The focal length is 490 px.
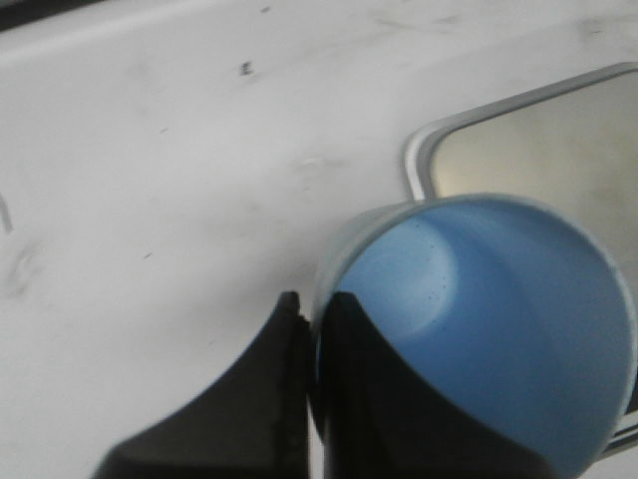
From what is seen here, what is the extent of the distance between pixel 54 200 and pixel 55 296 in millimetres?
54

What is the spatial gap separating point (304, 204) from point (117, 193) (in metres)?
0.106

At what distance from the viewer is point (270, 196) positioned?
28.3cm

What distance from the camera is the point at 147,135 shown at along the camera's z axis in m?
0.281

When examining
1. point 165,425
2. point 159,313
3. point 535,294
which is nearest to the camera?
point 165,425

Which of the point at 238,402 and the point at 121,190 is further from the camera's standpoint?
the point at 121,190

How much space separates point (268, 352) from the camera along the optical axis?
9.1 centimetres

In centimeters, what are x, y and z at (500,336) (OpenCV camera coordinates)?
(6.3, 4.2, 17.2)

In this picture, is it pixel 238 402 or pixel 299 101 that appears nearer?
pixel 238 402

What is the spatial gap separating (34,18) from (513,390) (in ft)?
1.012

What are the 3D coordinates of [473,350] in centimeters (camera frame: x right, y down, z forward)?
(5.5, 4.8, 17.7)

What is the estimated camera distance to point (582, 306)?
0.156 metres

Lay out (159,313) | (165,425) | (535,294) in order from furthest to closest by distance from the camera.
(159,313), (535,294), (165,425)

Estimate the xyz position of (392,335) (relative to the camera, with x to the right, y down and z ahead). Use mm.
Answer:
(29, 48, 198)

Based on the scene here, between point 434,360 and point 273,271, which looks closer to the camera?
point 434,360

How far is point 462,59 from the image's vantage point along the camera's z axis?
290mm

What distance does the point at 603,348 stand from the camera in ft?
0.483

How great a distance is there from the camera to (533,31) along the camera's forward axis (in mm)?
293

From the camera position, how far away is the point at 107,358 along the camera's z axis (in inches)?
10.75

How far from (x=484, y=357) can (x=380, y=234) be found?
0.195 feet

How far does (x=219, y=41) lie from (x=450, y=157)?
149 mm

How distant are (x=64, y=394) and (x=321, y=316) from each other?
0.726 feet

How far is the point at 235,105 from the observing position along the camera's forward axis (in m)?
0.285
